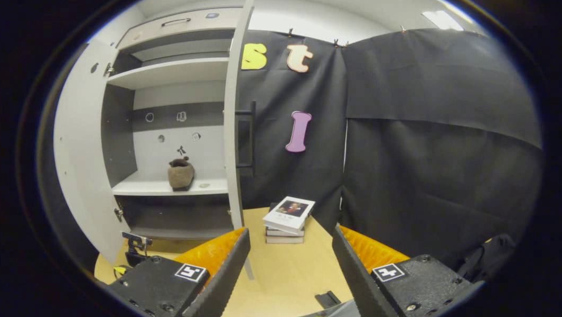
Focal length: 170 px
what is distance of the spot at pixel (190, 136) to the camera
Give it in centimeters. 67.5 cm
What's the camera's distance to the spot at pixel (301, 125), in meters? 1.094 m
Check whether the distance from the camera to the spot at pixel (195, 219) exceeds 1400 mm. No
